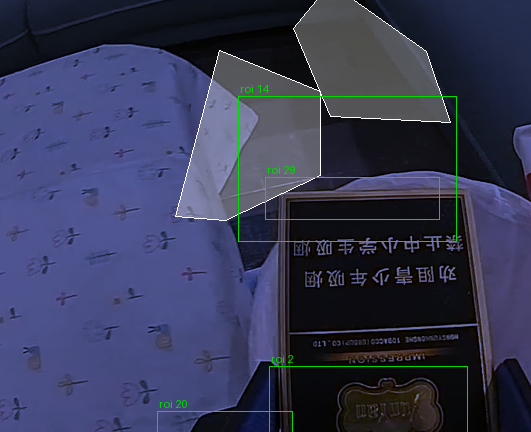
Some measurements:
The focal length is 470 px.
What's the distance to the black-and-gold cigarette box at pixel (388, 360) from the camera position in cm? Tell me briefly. Close to 11.1 cm.
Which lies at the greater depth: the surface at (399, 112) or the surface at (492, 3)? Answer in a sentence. The farther one is the surface at (399, 112).
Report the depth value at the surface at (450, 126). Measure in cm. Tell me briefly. Approximately 65.7 cm.
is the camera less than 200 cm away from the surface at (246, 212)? Yes.
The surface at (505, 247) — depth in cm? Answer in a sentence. Its depth is about 33.8 cm.
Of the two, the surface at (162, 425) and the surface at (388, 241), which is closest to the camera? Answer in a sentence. The surface at (388, 241) is nearer.
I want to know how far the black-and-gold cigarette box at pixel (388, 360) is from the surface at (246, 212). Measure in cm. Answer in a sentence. I'd say 79.5 cm.
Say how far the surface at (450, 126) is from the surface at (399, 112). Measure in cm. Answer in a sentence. It's about 41.6 cm.
